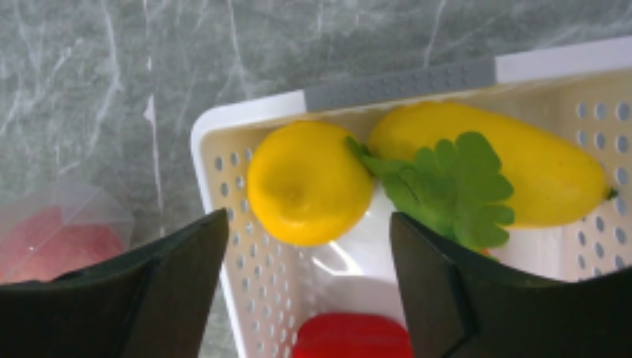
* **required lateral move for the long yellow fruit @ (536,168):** Right.
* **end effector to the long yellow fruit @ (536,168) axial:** 1.6 centimeters.
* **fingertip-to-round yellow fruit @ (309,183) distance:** 2.5 centimeters.
